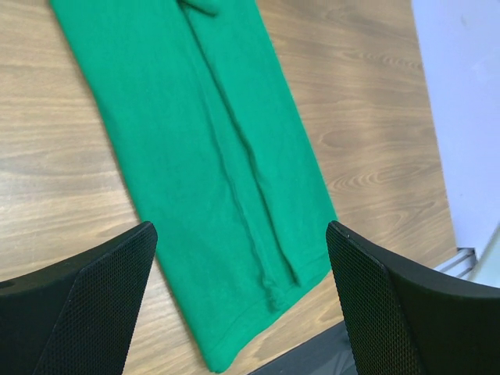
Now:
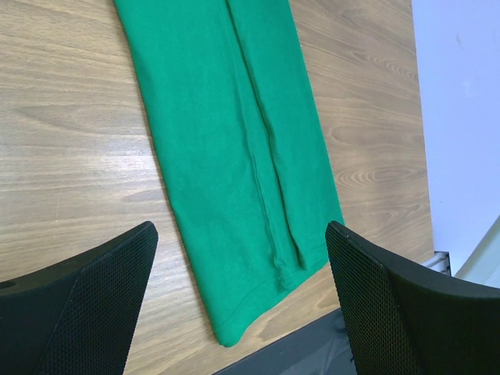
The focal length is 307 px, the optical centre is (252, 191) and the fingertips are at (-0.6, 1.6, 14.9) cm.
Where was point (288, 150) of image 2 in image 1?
[272, 166]
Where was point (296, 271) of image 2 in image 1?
[290, 289]
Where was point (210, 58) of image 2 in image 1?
[177, 88]
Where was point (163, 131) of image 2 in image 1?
[132, 169]
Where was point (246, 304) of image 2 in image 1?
[236, 329]
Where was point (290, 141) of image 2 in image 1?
[273, 156]
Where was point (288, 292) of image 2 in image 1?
[283, 311]
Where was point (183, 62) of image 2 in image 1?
[149, 96]
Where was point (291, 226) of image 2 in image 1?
[282, 244]
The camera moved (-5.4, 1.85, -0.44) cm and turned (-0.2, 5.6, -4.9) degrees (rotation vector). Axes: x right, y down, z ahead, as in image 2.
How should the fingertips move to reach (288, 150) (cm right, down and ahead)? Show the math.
In image 1: (272, 166)
Lens distortion: small
Corrected for the turn = (272, 166) rotated by (0.2, -5.6, 4.9) degrees = (244, 165)
Parallax in x = 244 − 288 = -44 px
Pixels from centre = 244 − 252 = -8 px
Depth = (focal length × move right − pixels from centre × move ahead) / parallax = (307 × (-5.4) − (-8) × (-0.44)) / (-44) = (-1657.8 − 3.52) / (-44) = -1661.32 / (-44) = 37.8 cm
Right of the camera = (x − centre x) × depth / focal length = (288 − 252) × 37.8 / 307 = 4.4 cm
Down from the camera = (y − centre y) × depth / focal length = (150 − 191) × 37.8 / 307 = -5.0 cm
From the fingertips = (right, down, depth) − fingertips = (4.4, -5.0, 37.8) − (-0.6, 1.6, 14.9) = (5.0, -6.6, 22.9) cm
If I closed now, would that point be between the fingertips? no
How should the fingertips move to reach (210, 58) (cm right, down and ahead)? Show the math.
In image 1: (177, 88)
Lens distortion: small
Corrected for the turn = (177, 88) rotated by (0.2, -5.6, 4.9) degrees = (154, 76)
Parallax in x = 154 − 210 = -56 px
Pixels from centre = 154 − 252 = -98 px
Depth = (focal length × move right − pixels from centre × move ahead) / parallax = (307 × (-5.4) − (-98) × (-0.44)) / (-56) = (-1657.8 − 43.12) / (-56) = -1700.92 / (-56) = 30.4 cm
Right of the camera = (x − centre x) × depth / focal length = (210 − 252) × 30.4 / 307 = -4.2 cm
Down from the camera = (y − centre y) × depth / focal length = (58 − 191) × 30.4 / 307 = -13.2 cm
From the fingertips = (right, down, depth) − fingertips = (-4.2, -13.2, 30.4) − (-0.6, 1.6, 14.9) = (-3.6, -14.8, 15.5) cm
If I closed now, would that point be between the fingertips? no
